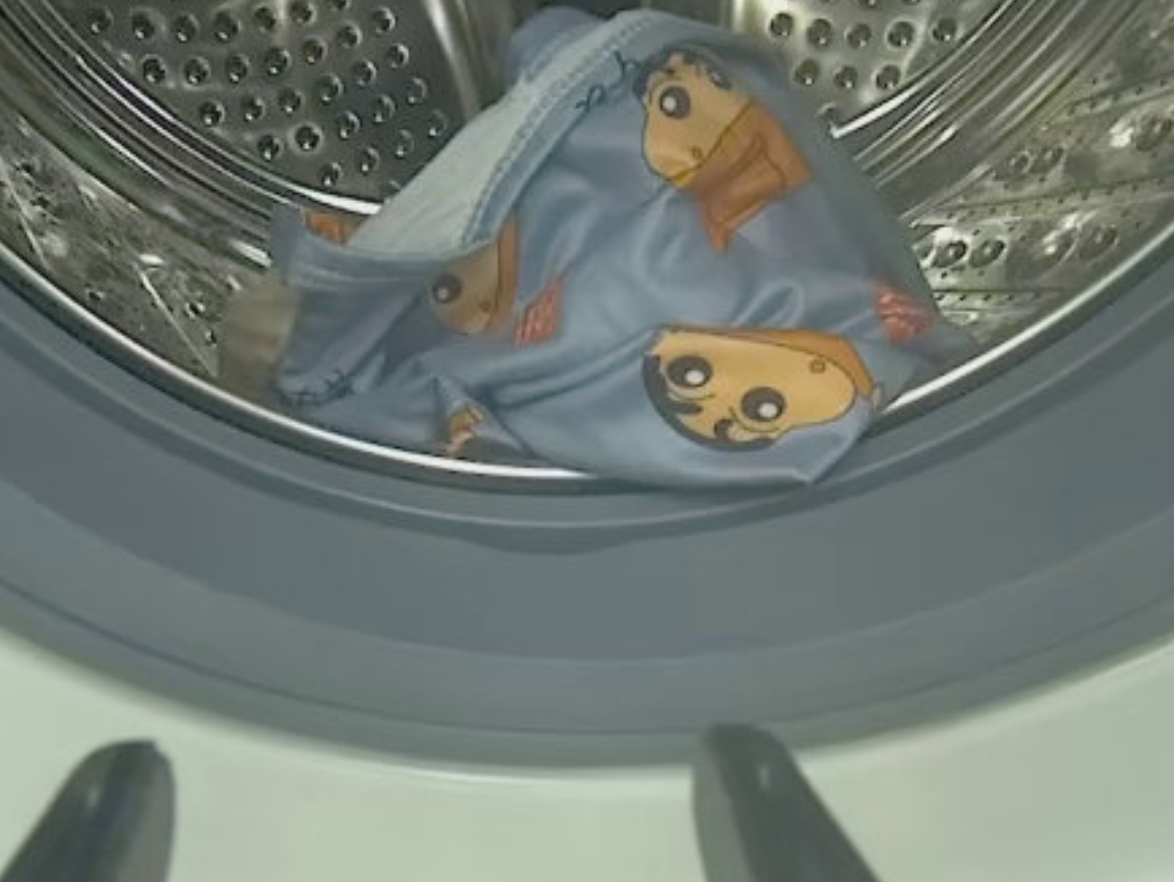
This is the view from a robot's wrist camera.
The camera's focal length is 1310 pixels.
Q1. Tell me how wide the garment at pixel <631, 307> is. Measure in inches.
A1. ~4.7 in

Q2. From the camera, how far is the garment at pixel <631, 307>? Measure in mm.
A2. ~275 mm

